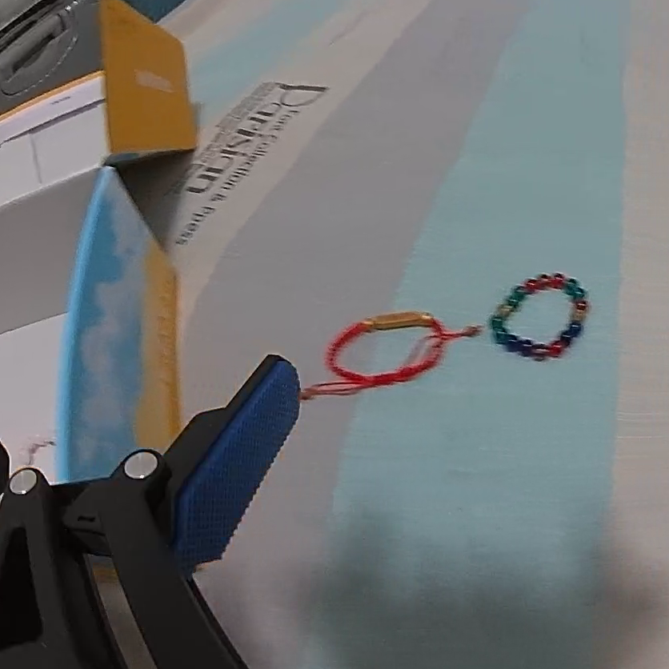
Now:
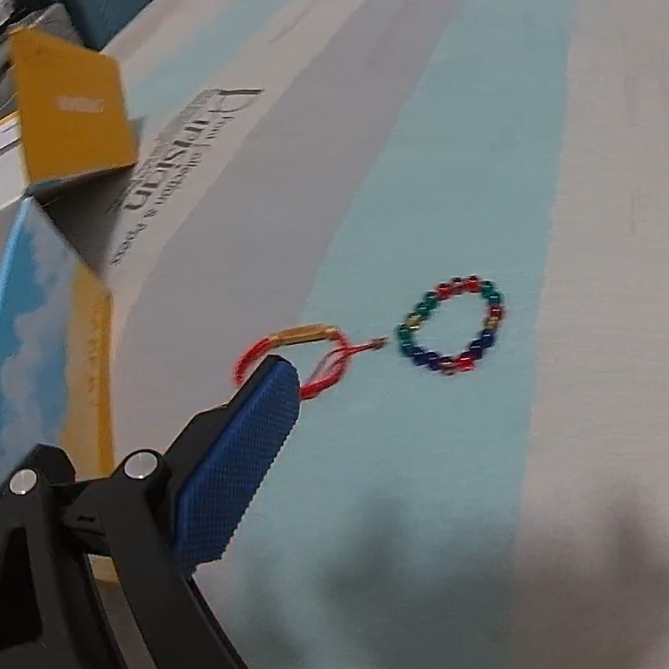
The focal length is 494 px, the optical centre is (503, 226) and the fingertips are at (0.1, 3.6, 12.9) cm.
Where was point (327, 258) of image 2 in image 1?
[415, 251]
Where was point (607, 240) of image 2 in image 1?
out of view
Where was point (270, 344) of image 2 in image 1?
[363, 328]
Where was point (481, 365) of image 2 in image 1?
[570, 353]
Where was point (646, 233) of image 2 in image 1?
out of view
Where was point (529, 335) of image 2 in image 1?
[612, 328]
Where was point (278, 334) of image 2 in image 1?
[373, 319]
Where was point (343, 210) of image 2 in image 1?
[426, 207]
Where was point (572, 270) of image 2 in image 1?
[645, 273]
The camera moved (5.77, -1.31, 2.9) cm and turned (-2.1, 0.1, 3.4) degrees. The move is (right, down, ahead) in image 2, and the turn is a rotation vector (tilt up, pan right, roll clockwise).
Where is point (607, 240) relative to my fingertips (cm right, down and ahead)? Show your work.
In image 1: out of view, so can't triangulate
Depth ≈ 33.1 cm
Right of the camera = (x − centre x) × depth ÷ focal length = (607 − 503) × 33.1 ÷ 494 = 7.0 cm
Down from the camera = (y − centre y) × depth ÷ focal length = (240 − 226) × 33.1 ÷ 494 = 0.9 cm
Offset = (right, down, depth) − fingertips = (7.0, 0.9, 33.1) − (0.1, 3.6, 12.9) = (6.9, -2.7, 20.2) cm
Would closing now pinch that exact spot? no
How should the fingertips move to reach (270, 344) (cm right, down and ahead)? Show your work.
In image 1: (363, 328)
Lens distortion: too large to triangulate
Depth ≈ 27.3 cm
Right of the camera ≈ -14.3 cm
Down from the camera ≈ 7.2 cm
Offset = (right, down, depth) − fingertips = (-14.3, 7.2, 27.3) − (0.1, 3.6, 12.9) = (-14.4, 3.6, 14.4) cm
Would closing now pinch that exact spot? no
